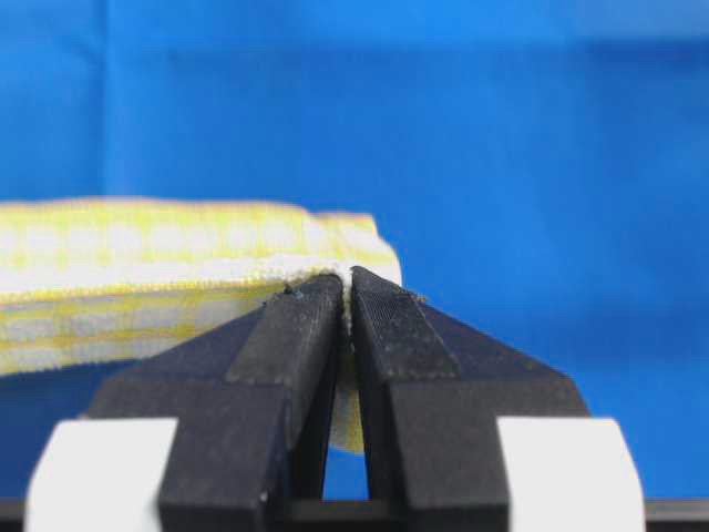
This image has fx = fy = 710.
Question: Seen from the camera, which is farther off, point (523, 388) or point (403, 201)?
Answer: point (403, 201)

Question: What's the distance to point (650, 128) from the camera position in cm? Digits only.
Answer: 28.6

Question: depth of point (649, 324)
Use cm. Digits only.
Answer: 26.5

Question: Find the depth of point (353, 149). Use cm. Digits only.
Answer: 27.4

Question: Which is further into the scene, point (486, 457) or point (307, 320)?
Answer: point (307, 320)

